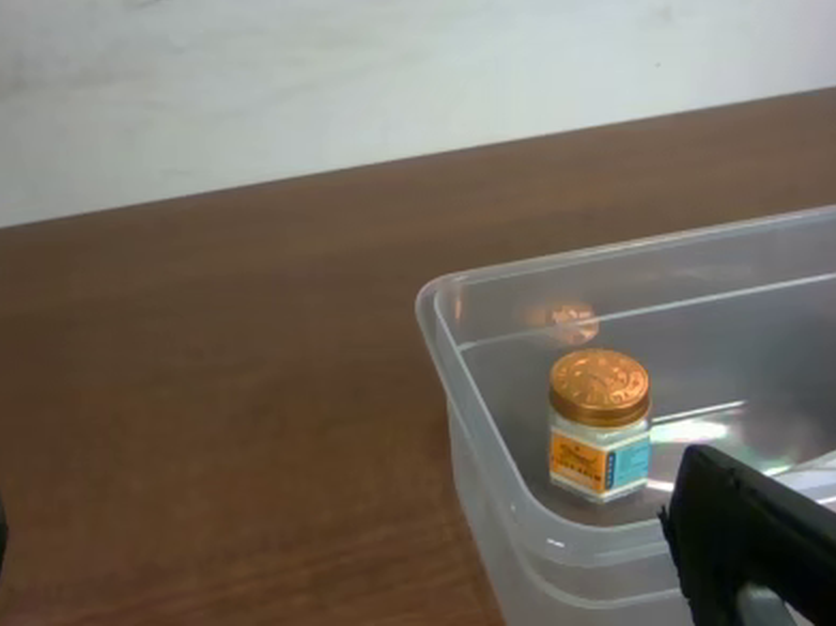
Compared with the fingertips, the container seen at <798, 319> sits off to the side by twenty-one centimetres right.
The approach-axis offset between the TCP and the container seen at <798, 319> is twenty centimetres.
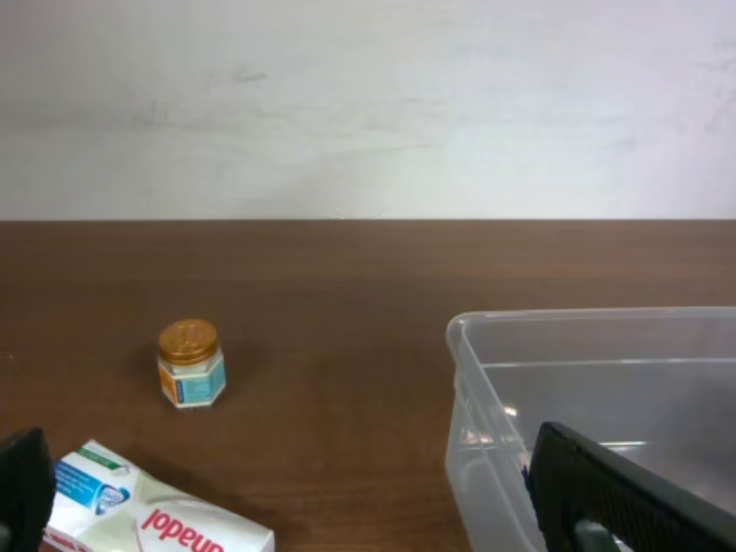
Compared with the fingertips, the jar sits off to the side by seven centimetres left.
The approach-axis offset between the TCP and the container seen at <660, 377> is sixteen centimetres.
